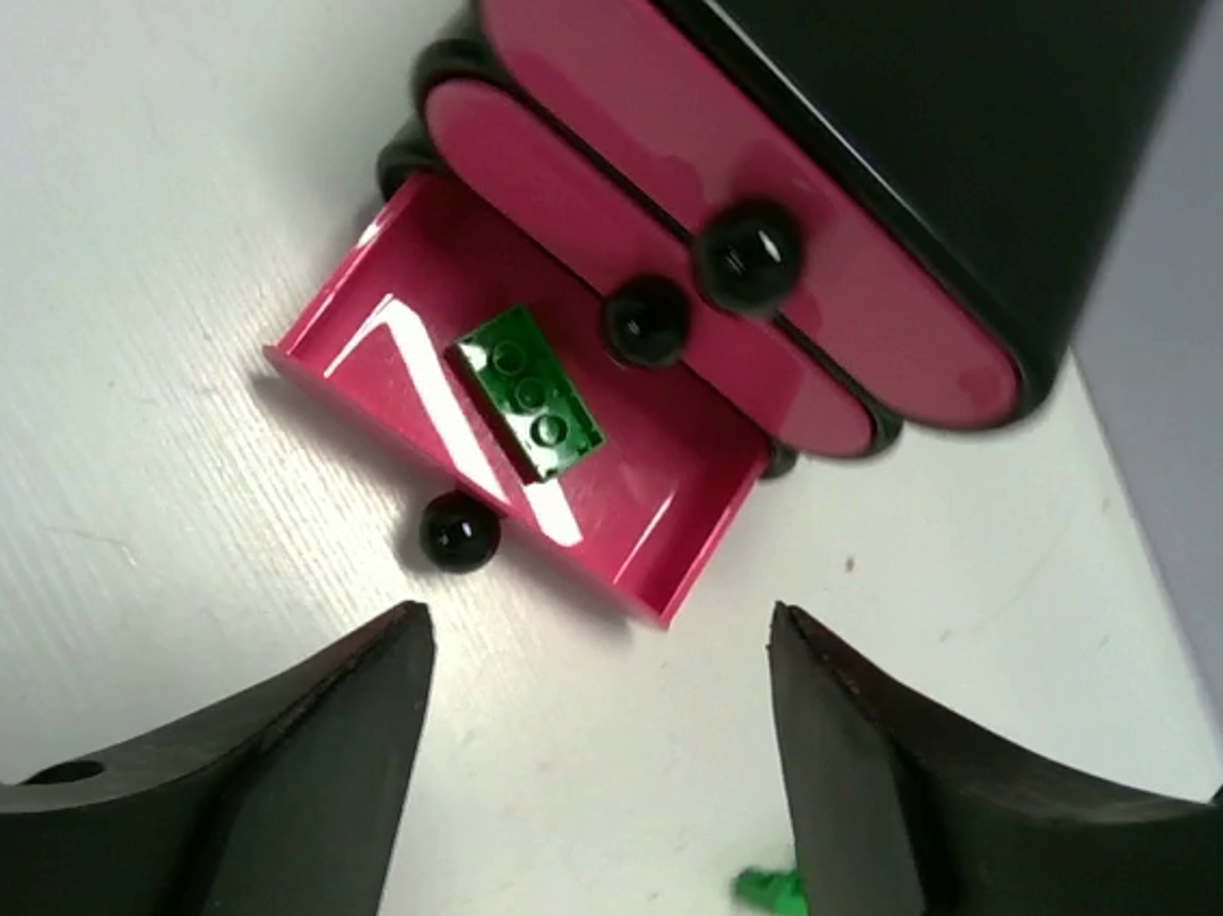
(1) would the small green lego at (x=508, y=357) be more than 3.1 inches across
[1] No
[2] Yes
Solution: [1] No
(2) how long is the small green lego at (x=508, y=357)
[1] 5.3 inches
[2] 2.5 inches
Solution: [2] 2.5 inches
